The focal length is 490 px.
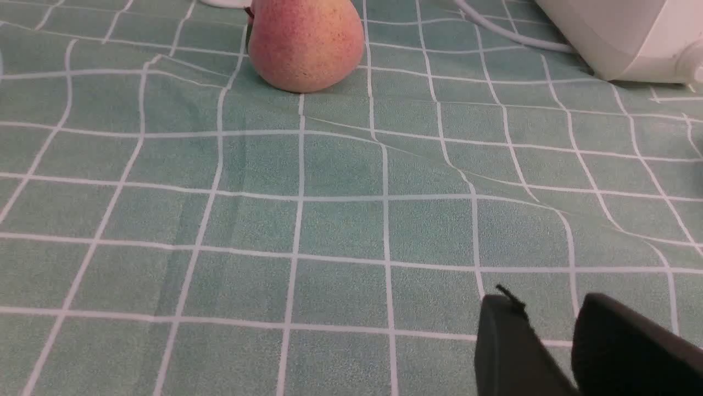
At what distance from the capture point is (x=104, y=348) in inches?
7.91

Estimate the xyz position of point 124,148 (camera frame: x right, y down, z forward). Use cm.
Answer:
(-12.8, -3.1, 27.7)

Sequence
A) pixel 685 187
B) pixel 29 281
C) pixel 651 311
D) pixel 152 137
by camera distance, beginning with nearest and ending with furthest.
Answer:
1. pixel 29 281
2. pixel 651 311
3. pixel 152 137
4. pixel 685 187

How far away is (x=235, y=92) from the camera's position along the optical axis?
309 millimetres

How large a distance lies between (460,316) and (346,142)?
11.4 centimetres

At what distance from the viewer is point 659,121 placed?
1.237ft

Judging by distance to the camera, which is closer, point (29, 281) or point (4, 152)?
point (29, 281)

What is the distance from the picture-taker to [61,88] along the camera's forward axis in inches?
11.70

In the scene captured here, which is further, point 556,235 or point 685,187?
point 685,187

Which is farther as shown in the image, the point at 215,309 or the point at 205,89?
the point at 205,89

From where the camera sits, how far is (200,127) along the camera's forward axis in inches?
11.40

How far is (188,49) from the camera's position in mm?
359

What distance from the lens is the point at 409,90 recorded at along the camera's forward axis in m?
0.37

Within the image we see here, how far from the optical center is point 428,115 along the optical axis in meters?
0.35

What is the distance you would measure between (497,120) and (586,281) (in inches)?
5.54

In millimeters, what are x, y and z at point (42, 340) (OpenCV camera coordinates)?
(-125, 54, 199)

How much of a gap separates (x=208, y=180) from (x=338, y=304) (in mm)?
102

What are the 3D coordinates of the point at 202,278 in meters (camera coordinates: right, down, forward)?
(-0.070, 0.034, 0.230)

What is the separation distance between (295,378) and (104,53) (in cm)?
23.5

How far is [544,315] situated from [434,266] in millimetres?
58

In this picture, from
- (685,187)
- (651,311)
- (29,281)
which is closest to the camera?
(29,281)

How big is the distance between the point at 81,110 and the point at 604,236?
303 mm

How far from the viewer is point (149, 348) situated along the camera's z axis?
0.20m
